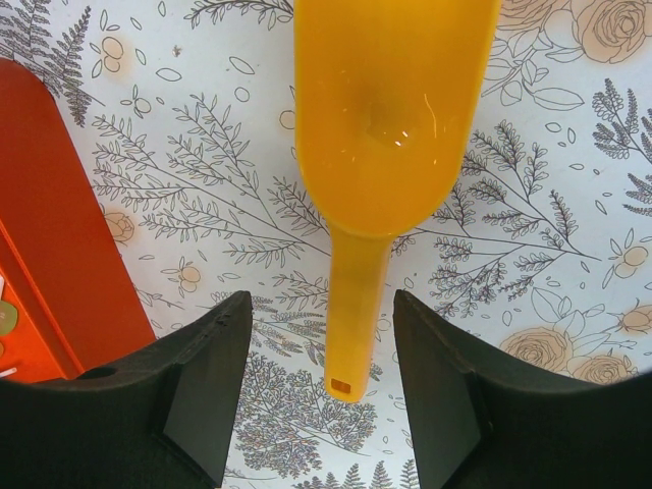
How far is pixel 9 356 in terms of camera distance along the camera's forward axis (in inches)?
9.58

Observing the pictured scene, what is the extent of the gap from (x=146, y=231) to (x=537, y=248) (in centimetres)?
19.3

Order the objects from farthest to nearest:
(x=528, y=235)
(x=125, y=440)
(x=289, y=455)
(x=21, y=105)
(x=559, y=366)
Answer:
(x=289, y=455)
(x=559, y=366)
(x=528, y=235)
(x=21, y=105)
(x=125, y=440)

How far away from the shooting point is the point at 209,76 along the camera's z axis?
167 millimetres

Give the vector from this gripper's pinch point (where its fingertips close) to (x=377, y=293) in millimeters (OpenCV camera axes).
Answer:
(22, -1, 10)

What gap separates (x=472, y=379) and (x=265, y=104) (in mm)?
141

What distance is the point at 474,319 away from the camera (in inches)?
8.32

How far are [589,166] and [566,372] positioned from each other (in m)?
0.118

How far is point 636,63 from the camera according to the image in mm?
153

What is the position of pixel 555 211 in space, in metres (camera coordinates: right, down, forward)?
(0.105, -0.017, 0.182)

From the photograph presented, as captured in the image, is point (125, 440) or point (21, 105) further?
point (21, 105)

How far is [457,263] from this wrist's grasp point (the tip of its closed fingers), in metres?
0.083

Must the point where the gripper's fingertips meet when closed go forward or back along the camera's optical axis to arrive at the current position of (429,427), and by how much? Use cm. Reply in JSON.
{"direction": "back", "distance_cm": 5.1}

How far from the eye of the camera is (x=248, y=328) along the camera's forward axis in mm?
144

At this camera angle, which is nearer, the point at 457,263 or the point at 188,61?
the point at 188,61

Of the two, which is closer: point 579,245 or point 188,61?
point 188,61

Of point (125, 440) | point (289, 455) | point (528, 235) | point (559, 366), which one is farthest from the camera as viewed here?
point (289, 455)

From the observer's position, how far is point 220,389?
0.346 feet

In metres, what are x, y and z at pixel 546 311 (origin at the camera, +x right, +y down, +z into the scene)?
(0.114, 0.032, 0.206)

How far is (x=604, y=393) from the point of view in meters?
0.041

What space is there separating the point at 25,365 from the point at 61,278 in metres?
0.122

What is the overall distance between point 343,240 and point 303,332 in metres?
0.097

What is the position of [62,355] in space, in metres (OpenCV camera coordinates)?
(-0.112, 0.045, 0.168)

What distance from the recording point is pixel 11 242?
0.149 m

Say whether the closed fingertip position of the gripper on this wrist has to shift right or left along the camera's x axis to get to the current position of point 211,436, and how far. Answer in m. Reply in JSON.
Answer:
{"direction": "left", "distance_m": 0.027}

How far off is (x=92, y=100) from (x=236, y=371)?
13.8 cm

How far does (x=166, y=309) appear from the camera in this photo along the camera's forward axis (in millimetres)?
224
